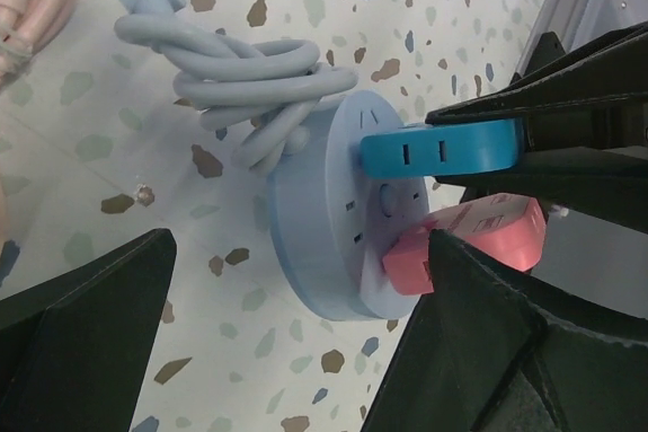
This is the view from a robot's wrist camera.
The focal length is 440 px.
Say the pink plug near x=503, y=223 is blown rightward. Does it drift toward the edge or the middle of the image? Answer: the edge
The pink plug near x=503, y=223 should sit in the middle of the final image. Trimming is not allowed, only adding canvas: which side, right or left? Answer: right
